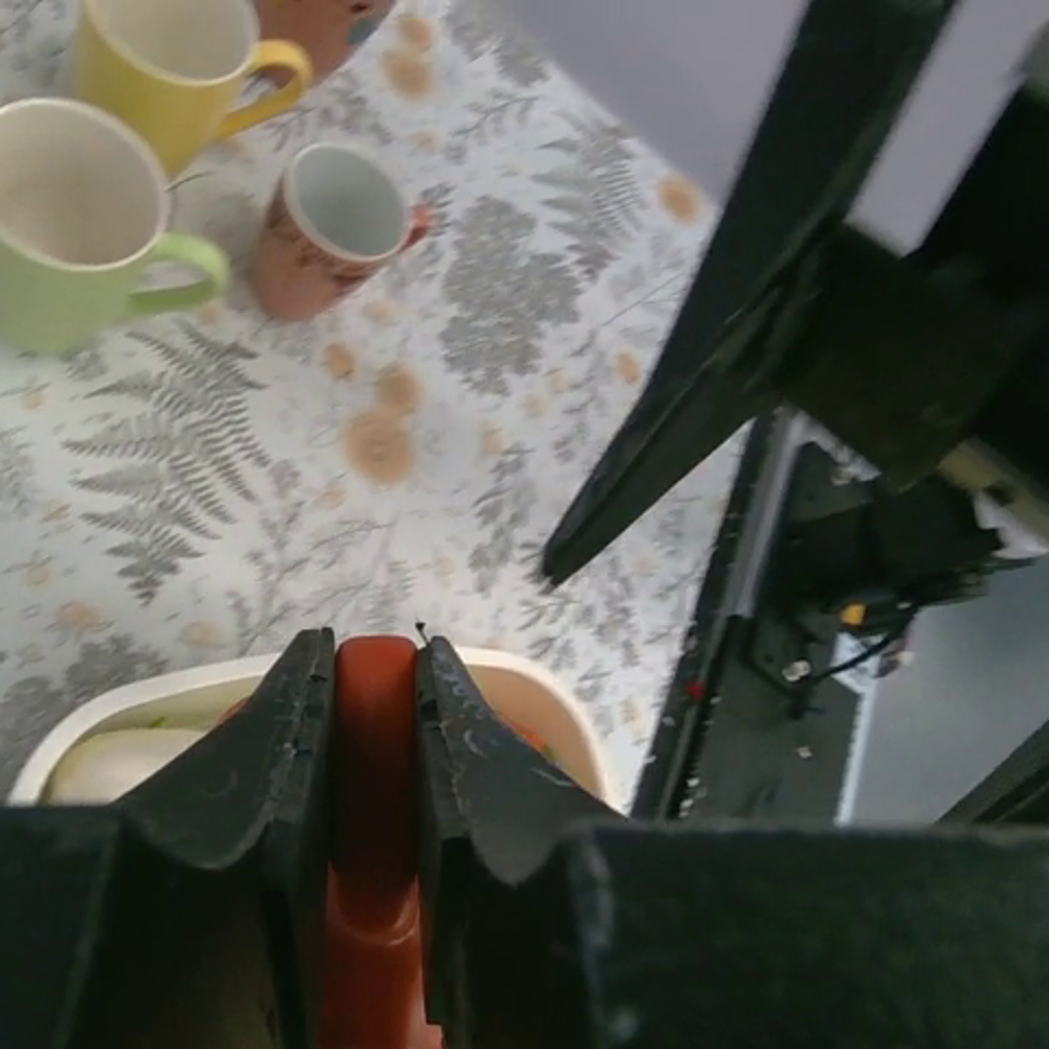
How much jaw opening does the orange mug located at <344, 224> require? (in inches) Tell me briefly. 2.4 inches or so.
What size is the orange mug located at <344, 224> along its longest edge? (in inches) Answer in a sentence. I'd put the orange mug located at <344, 224> at 3.7 inches.
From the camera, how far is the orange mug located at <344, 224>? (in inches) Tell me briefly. Roughly 19.4 inches.
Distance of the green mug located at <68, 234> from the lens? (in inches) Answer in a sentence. The camera is 17.9 inches from the green mug located at <68, 234>.
